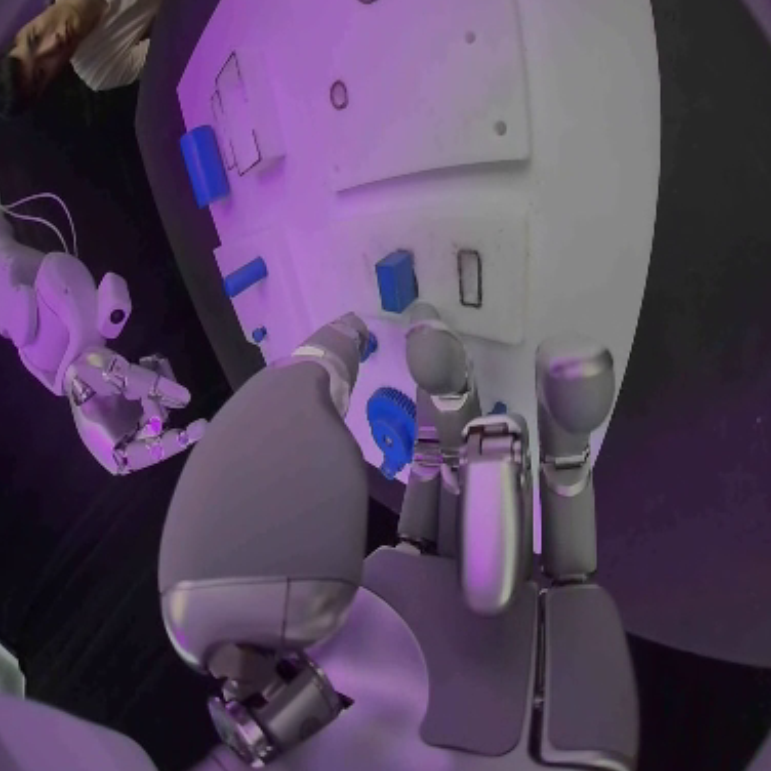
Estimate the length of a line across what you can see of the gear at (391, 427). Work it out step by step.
Physical span: about 7.6 cm
Endpoints: (391, 388), (391, 478)
Span in pixels = 478 - 388 = 90 px
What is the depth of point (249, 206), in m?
0.207
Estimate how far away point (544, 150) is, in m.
0.080
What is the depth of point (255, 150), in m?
0.141
